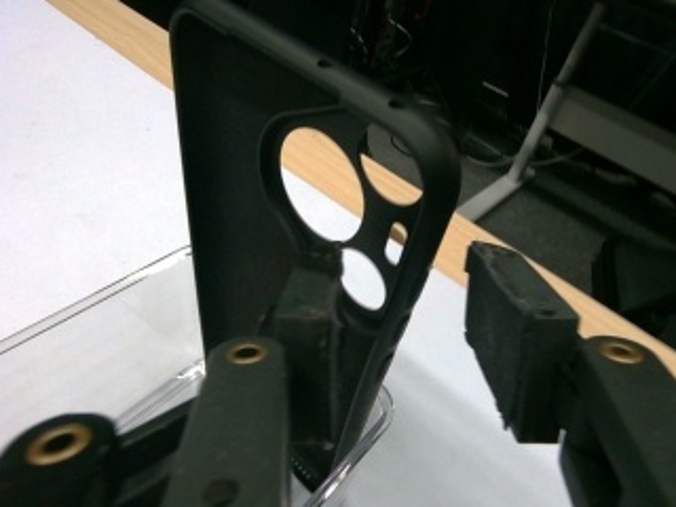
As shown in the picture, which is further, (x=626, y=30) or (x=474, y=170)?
(x=474, y=170)

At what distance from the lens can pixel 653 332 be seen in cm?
52.0

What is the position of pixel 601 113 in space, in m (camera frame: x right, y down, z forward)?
(0.789, -0.421, 1.320)

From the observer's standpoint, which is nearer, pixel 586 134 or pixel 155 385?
pixel 155 385

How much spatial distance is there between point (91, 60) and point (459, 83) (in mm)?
1620

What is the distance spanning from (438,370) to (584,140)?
55.93 inches

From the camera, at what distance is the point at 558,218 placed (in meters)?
1.517

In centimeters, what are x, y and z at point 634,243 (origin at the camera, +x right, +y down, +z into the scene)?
(51.7, -1.7, 76.4)

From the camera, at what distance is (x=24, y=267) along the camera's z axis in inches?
9.86

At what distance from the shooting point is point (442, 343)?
0.256 meters

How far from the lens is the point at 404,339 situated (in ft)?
0.833

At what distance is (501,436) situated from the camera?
0.222 metres

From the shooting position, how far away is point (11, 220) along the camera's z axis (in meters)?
0.273

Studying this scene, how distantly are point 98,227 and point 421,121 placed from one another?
253 millimetres

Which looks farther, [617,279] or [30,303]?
[617,279]

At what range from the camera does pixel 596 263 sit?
30.62 inches

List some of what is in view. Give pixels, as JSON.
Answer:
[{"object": "phone case", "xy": [311, 222]}]

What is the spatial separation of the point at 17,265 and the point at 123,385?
0.106 m
